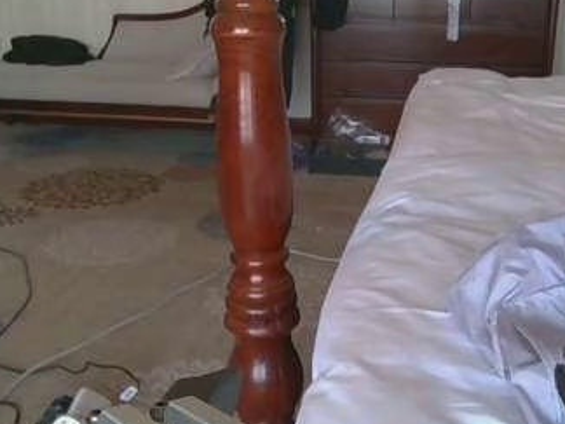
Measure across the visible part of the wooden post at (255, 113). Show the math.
Actual span: about 8.2 cm
Edge pixels: (217, 115), (285, 112)
Apparent span = sqrt((285 - 217)^2 + (115 - 112)^2) = 68 px
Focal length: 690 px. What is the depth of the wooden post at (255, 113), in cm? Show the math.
Distance from the camera = focal length * actual span / apparent span = 690 * 8.2 / 68 = 83.2 cm
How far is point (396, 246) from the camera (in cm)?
69.8
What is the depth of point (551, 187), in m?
0.888
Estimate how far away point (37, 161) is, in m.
3.312
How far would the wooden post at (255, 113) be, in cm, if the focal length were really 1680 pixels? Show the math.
Distance from the camera = focal length * actual span / apparent span = 1680 * 8.2 / 68 = 202.6 cm
